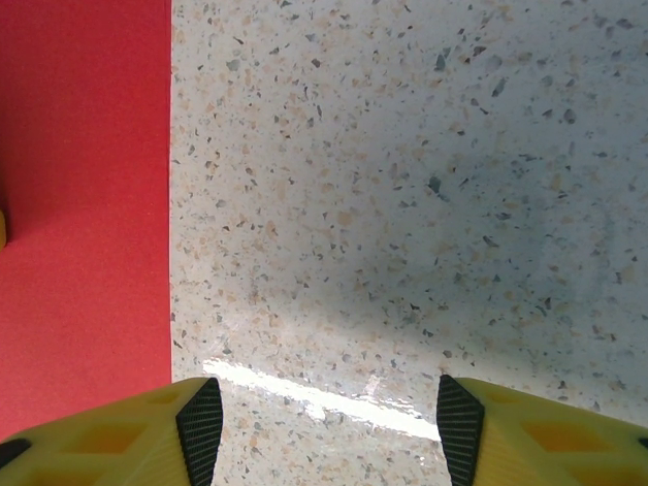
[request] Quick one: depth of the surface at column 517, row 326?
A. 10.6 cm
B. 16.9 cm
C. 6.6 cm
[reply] A.
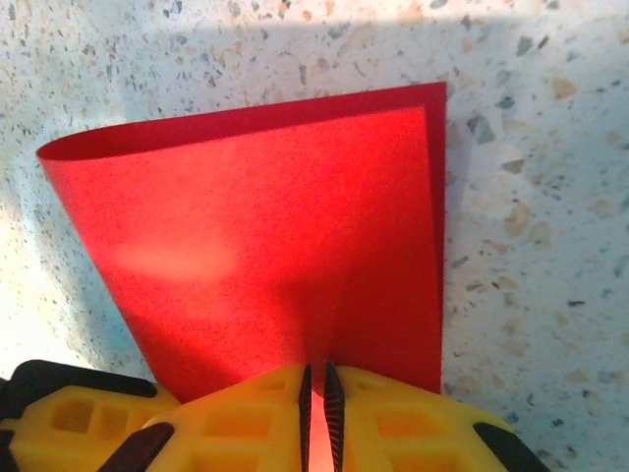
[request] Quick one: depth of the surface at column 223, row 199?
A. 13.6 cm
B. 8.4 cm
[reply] B.
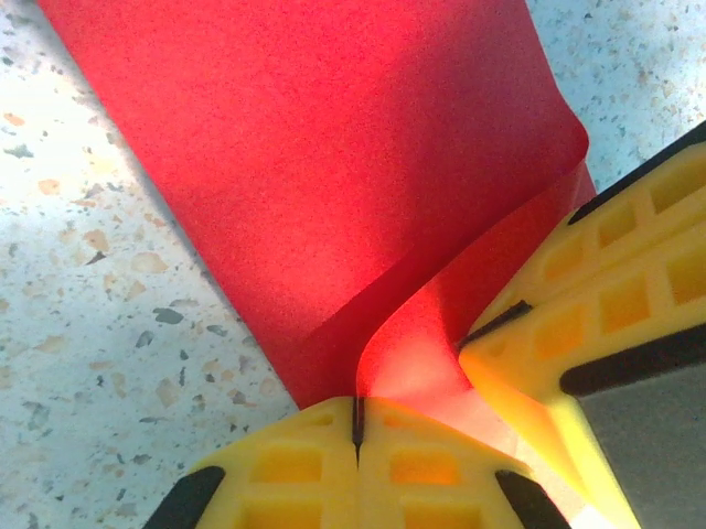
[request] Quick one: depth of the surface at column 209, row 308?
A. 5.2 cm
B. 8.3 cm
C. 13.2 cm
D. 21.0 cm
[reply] B.
